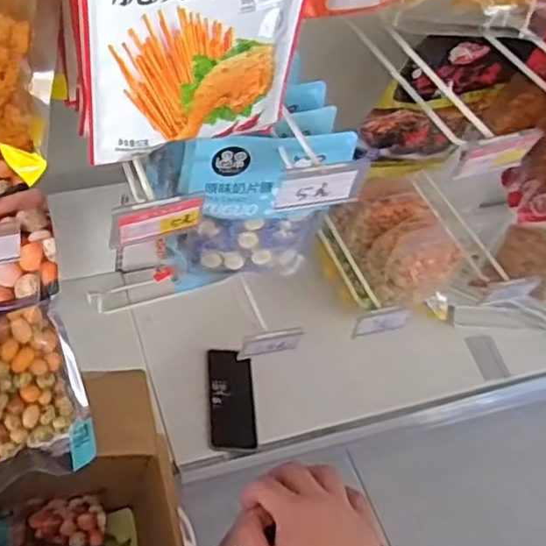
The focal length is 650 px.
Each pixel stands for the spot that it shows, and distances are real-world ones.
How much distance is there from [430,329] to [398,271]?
221 mm

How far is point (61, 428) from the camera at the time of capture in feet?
1.950

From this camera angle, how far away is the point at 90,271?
46.16 inches

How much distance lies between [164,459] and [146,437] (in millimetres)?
29

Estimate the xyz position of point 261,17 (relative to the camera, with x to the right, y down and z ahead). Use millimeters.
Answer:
(-8, -178, 436)

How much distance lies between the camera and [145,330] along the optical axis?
3.744 ft

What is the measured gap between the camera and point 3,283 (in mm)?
529

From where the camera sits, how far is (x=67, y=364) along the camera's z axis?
589 mm

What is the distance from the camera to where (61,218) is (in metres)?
1.136

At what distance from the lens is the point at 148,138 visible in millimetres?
466

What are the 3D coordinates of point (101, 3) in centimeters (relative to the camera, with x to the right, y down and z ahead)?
(-10.7, -17.0, 37.6)

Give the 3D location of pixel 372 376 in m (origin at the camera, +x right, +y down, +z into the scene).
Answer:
(0.163, 0.172, 1.297)

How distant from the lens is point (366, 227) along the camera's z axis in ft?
3.888

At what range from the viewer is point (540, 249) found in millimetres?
1232

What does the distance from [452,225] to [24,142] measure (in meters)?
0.788

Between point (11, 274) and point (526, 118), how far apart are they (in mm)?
741

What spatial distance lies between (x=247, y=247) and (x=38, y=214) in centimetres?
25.8

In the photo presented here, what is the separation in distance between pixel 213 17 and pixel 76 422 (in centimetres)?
38.6
